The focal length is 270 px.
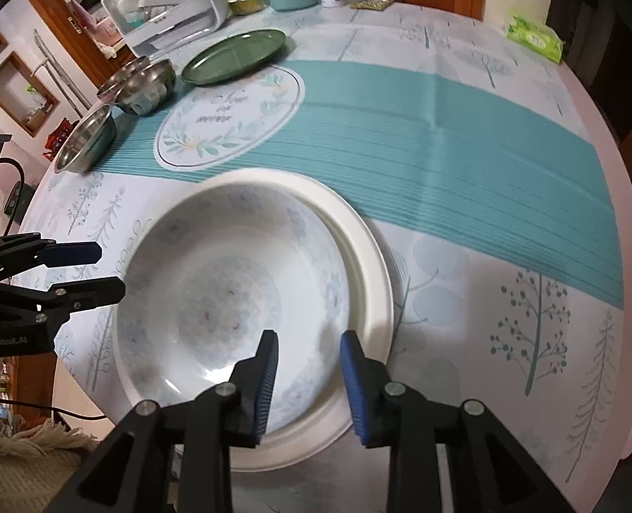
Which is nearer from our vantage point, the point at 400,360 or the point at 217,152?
the point at 400,360

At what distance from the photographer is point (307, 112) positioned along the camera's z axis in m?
0.248

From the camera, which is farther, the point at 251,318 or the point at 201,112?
the point at 201,112

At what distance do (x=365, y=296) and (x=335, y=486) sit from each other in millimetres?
131

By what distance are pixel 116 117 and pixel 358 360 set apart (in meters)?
0.564

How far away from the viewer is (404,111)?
231mm

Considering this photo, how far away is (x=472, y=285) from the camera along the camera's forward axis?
164mm

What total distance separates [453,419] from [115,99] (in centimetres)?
51.6

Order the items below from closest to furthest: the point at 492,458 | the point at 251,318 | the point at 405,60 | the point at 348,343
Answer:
the point at 492,458, the point at 348,343, the point at 251,318, the point at 405,60

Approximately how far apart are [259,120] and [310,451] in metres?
0.295

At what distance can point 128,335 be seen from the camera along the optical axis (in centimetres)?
16.7

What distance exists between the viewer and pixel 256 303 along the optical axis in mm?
183

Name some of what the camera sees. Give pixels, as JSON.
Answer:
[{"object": "round desk", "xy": [570, 211]}, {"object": "shaggy cream rug", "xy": [22, 461]}]

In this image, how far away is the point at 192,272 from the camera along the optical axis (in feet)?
0.657

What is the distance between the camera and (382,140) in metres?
0.220

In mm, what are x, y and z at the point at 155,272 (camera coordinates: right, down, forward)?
(-133, 12, 194)

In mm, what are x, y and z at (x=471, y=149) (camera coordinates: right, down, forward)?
(144, -100, 204)

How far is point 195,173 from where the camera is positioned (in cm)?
24.2
